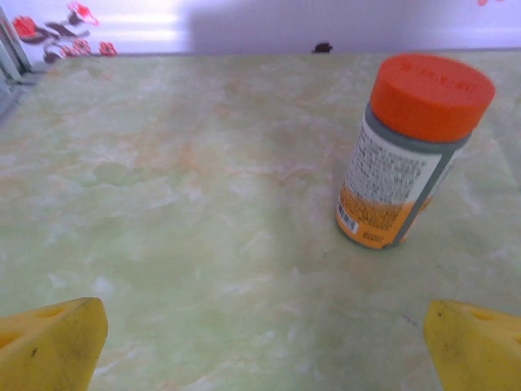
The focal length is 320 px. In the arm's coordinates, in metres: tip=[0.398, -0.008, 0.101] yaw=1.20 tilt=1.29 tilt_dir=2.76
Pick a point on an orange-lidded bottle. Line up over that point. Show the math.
Orange-lidded bottle: pixel (407, 155)
Where the gripper would land: (260, 379)
Gap right in the image ≈ 0.068 m
Gap up in the image ≈ 0.076 m
Image right, in the arm's axes = (cos(yaw), sin(yaw)) = (cos(1.20), sin(1.20)) = (0.362, 0.932)
Image up, in the arm's axes = (-sin(yaw), cos(yaw)) = (-0.932, 0.362)
Move = gap right × image right + gap up × image up = 0.068 × (0.362, 0.932) + 0.076 × (-0.932, 0.362) = (-0.046, 0.091) m
New position = tip + move = (0.398, -0.008) + (-0.046, 0.091) = (0.352, 0.083) m
Length of the move = √((-0.046)² + 0.091²) = 0.102 m
Lined up to begin with (within 0.02 m)? 0.102 ≥ 0.02, so no
